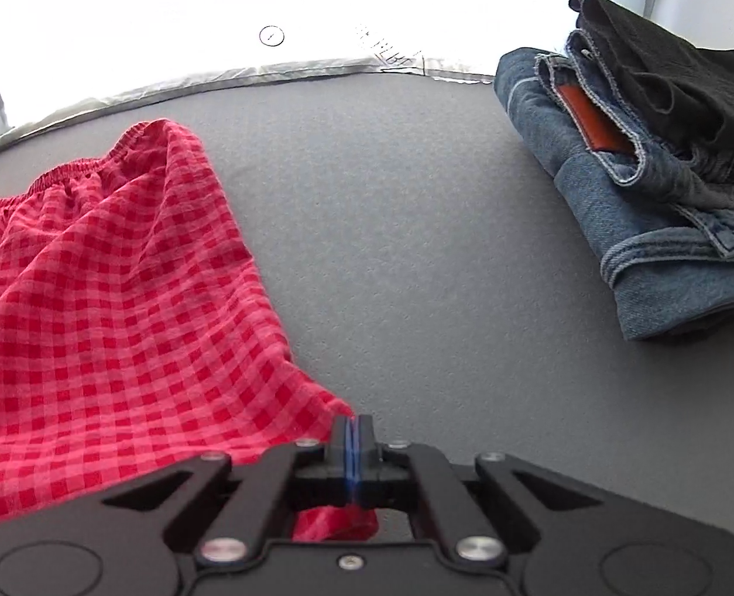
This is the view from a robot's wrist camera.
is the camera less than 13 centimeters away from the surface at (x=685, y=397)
nope
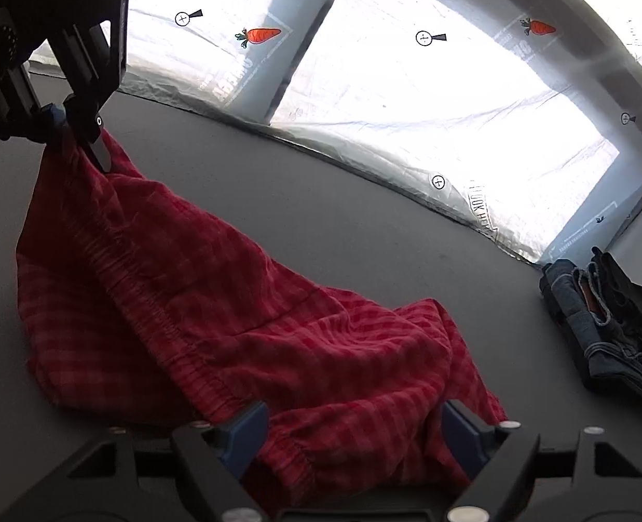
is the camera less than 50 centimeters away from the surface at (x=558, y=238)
nope
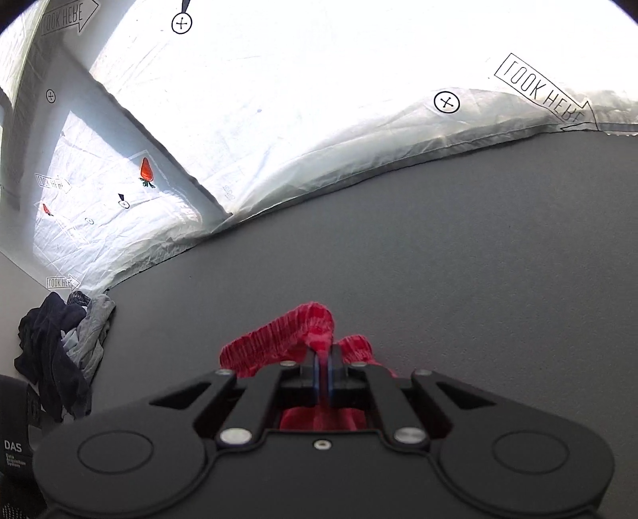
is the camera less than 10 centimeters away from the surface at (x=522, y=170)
nope
